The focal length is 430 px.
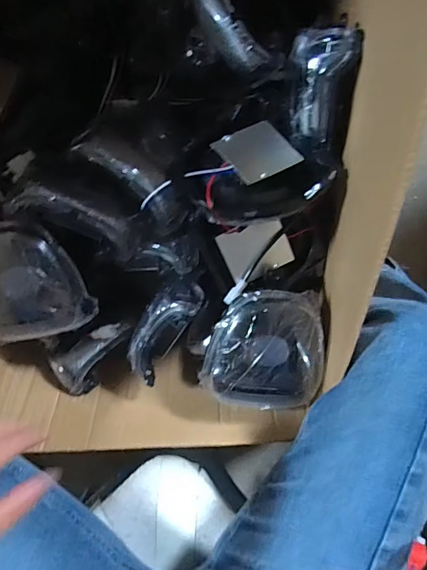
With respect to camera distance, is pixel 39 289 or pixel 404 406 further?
pixel 39 289

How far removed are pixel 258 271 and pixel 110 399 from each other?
0.806 ft

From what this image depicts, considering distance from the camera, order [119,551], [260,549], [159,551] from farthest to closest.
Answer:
[159,551], [119,551], [260,549]

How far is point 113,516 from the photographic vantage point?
0.48 m

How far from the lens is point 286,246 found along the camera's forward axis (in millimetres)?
469

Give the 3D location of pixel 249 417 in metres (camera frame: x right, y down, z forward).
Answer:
(0.042, 0.156, 0.503)

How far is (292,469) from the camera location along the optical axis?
39.8 cm

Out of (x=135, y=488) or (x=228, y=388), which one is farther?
(x=135, y=488)

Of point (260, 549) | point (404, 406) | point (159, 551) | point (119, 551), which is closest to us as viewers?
point (404, 406)

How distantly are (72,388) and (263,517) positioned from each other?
0.876ft

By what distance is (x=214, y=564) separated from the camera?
1.366 ft

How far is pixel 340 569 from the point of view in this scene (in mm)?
341

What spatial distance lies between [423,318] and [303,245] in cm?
15.5

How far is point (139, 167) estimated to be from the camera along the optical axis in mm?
420

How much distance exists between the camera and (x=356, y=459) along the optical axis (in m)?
0.36

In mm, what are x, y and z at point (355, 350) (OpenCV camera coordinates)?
(133, 61, 397)

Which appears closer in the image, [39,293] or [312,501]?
[312,501]

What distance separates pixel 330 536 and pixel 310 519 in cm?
2.0

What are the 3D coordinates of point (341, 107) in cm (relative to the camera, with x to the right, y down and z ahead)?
(12.2, -16.9, 40.6)

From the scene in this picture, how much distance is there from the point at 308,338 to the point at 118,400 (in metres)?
0.25

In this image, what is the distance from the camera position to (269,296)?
1.427ft

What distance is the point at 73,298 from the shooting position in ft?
1.52

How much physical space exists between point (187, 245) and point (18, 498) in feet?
0.94
